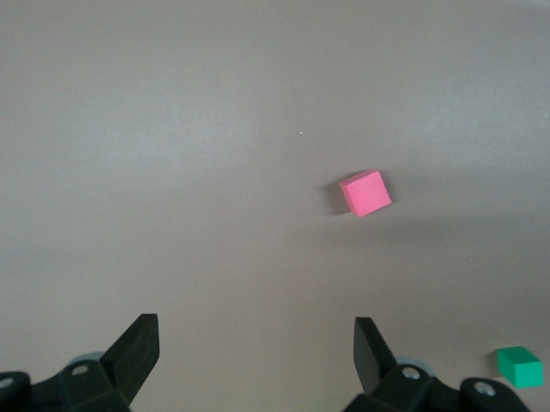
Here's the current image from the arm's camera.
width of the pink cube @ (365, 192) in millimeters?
65 millimetres
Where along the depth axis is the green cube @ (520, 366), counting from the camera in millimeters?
605 millimetres
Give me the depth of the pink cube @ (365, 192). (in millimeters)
550 millimetres
